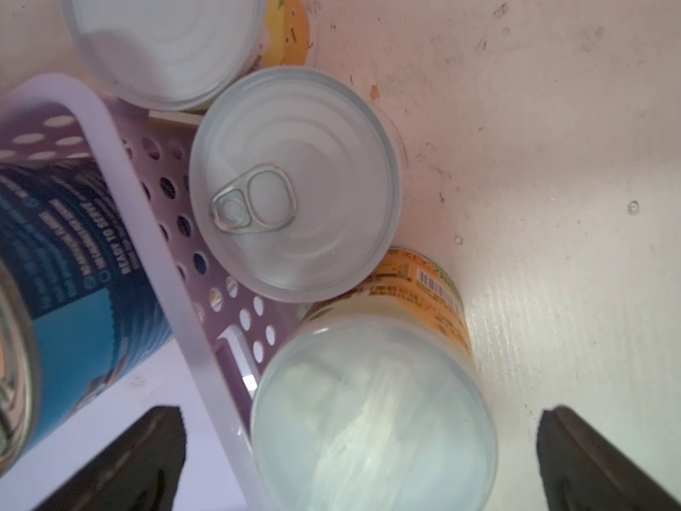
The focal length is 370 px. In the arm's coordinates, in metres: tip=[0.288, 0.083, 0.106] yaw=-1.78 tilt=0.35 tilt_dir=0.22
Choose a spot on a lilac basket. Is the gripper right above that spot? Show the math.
Lilac basket: pixel (50, 120)
Spot straight below the gripper: (377, 396)
Offset right in the image ≈ -0.115 m
Offset up in the image ≈ 0.076 m
Image right, in the arm's axes = (cos(yaw), sin(yaw)) = (cos(-1.78), sin(-1.78)) = (-0.208, -0.978)
Image up, in the arm's axes = (-sin(yaw), cos(yaw)) = (0.978, -0.208)
Move = offset right · image right + offset up · image up = -0.115 · (-0.208, -0.978) + 0.076 · (0.978, -0.208) = (0.098, 0.097) m
Goal = tip + move = (0.288, 0.083) + (0.098, 0.097) = (0.386, 0.180) m
Distance to move = √(0.098² + 0.097²) = 0.138 m
Lined up (within 0.02 m)? 0.138 ≥ 0.02, so no
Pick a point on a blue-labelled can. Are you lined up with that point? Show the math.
Blue-labelled can: pixel (10, 312)
Spot straight below the gripper: (377, 396)
Offset right in the image ≈ -0.091 m
Offset up in the image ≈ 0.028 m
Image right, in the arm's axes = (cos(yaw), sin(yaw)) = (cos(-1.78), sin(-1.78)) = (-0.208, -0.978)
Image up, in the arm's axes = (-sin(yaw), cos(yaw)) = (0.978, -0.208)
Move = offset right · image right + offset up · image up = -0.091 · (-0.208, -0.978) + 0.028 · (0.978, -0.208) = (0.046, 0.083) m
Goal = tip + move = (0.288, 0.083) + (0.046, 0.083) = (0.334, 0.166) m
Distance to move = √(0.046² + 0.083²) = 0.095 m
Lined up (within 0.02 m)? 0.095 ≥ 0.02, so no
